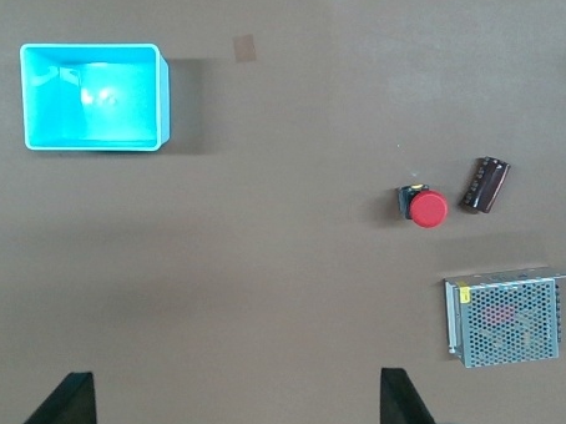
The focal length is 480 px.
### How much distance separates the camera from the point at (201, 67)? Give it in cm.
55.1 centimeters.

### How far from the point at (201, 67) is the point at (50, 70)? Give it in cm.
Best guess: 16.8 centimeters.

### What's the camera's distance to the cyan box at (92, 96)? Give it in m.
Estimated at 0.556 meters.

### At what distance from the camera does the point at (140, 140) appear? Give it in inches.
About 22.2 inches.

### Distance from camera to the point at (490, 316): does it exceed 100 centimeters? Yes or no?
No

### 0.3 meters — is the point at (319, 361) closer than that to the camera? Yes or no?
No

